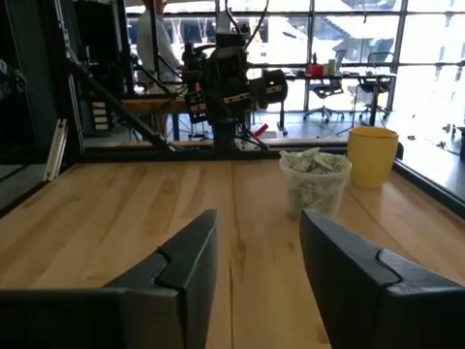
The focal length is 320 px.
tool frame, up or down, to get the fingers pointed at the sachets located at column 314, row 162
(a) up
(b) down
b
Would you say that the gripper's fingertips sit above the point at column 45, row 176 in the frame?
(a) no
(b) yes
a
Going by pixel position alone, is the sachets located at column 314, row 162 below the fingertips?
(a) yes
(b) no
b
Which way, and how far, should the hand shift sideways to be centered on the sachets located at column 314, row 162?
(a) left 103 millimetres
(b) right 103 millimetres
b
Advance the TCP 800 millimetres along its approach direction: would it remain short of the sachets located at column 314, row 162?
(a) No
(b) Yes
a
